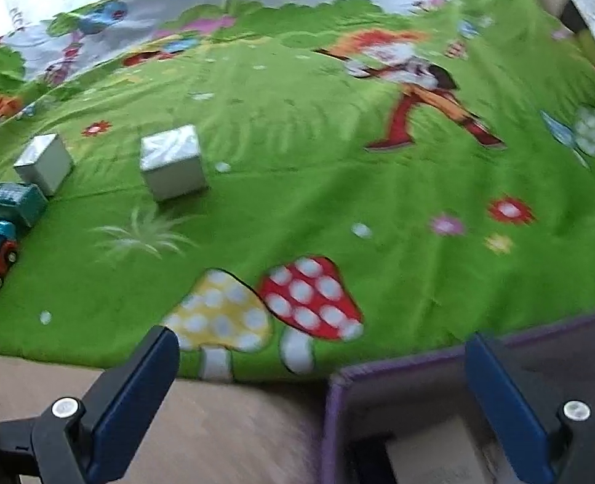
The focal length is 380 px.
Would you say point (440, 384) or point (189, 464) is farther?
point (440, 384)

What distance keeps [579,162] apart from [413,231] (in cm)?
15.7

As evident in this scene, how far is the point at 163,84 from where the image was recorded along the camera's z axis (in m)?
0.401

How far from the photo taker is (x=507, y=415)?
0.248ft

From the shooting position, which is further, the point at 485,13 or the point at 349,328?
the point at 485,13

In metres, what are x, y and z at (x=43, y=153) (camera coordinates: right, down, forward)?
(-0.232, -0.076, 0.281)

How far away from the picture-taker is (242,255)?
237 millimetres

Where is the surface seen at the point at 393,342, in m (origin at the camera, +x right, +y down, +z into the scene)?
(0.050, 0.053, 0.190)

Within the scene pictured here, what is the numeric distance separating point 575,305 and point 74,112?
53.6cm

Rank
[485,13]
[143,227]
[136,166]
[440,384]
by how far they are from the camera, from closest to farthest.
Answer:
[440,384]
[143,227]
[136,166]
[485,13]

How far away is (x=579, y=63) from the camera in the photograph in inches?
9.91

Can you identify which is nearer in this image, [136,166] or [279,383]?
[279,383]

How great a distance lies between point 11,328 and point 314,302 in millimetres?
226

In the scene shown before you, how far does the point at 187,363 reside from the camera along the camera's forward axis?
0.645 feet

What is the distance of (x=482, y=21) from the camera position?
0.354 metres

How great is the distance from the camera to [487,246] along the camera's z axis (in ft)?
0.714

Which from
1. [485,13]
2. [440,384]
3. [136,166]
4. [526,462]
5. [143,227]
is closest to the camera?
[526,462]

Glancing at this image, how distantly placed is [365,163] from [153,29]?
489mm

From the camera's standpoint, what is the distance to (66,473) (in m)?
0.052

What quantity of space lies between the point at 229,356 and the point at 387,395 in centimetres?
8.9

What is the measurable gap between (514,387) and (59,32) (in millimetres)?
791

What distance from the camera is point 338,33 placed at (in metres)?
0.439

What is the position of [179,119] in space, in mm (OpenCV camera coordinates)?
(-116, -118, 343)
